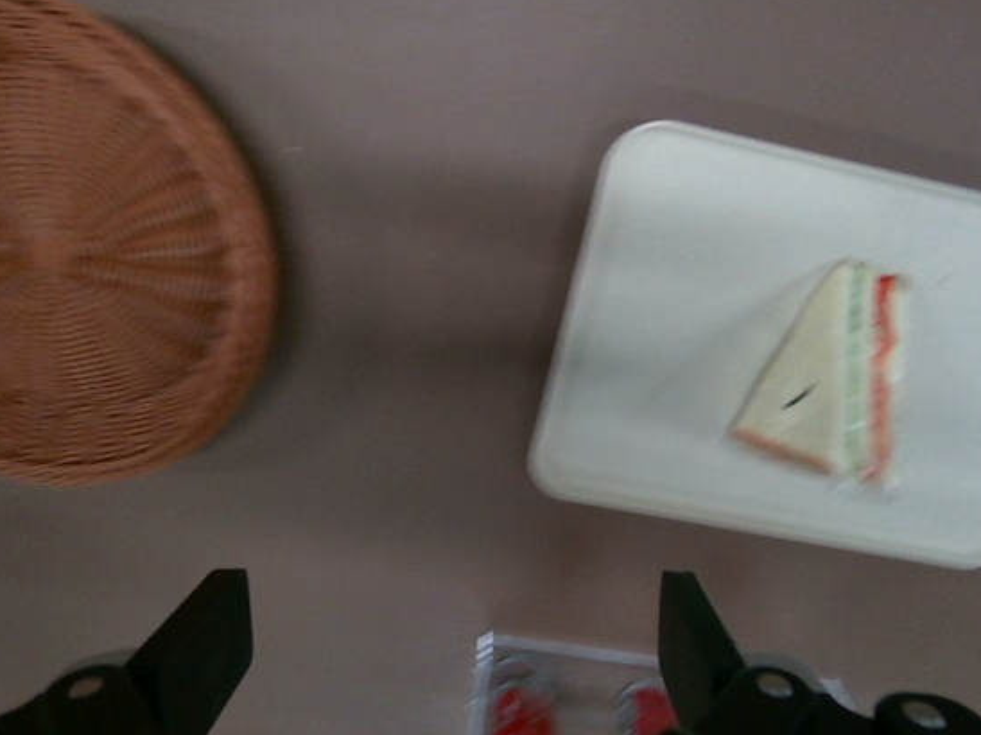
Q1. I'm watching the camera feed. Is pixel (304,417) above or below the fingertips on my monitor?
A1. above

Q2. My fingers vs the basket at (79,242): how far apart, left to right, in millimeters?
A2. left 258

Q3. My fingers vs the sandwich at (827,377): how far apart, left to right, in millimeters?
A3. right 208

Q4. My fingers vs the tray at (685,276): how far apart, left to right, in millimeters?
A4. right 126

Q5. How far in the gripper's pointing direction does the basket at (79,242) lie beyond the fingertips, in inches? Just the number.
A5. 11.4

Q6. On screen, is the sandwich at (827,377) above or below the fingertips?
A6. above

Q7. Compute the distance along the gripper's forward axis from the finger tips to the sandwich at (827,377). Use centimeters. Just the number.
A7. 26.7

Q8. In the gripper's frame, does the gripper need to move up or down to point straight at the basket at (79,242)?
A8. up

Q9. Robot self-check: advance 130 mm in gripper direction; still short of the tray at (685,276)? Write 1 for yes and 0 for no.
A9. 1

